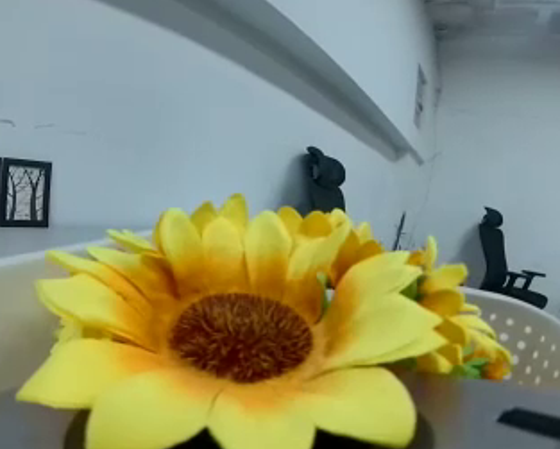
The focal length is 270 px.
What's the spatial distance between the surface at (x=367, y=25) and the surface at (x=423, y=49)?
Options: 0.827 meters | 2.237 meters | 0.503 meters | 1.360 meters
1.360 meters
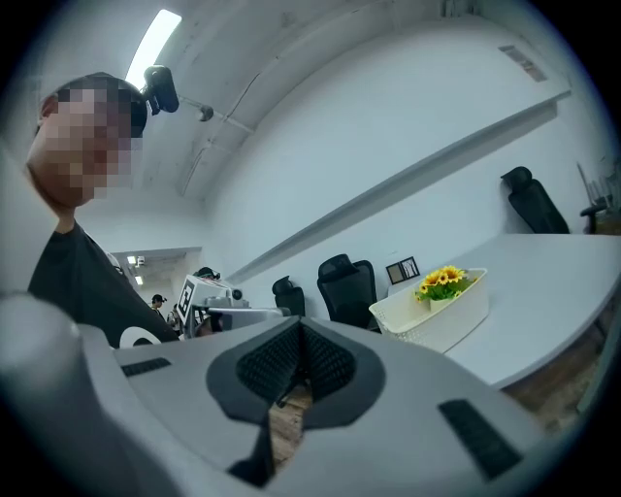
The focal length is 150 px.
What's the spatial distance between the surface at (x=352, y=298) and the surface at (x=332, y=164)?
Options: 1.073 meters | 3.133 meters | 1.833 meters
1.073 meters
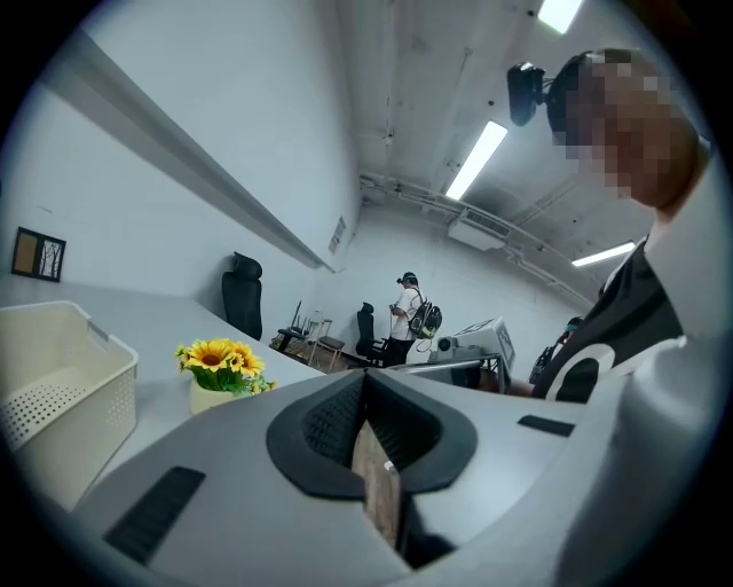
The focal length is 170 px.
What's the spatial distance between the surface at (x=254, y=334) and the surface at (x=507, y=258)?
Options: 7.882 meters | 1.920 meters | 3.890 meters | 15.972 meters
3.890 meters
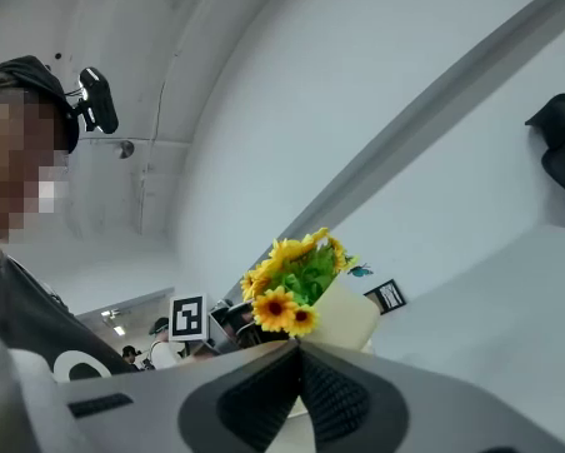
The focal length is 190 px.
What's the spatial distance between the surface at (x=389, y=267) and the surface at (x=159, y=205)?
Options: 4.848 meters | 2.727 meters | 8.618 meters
2.727 meters
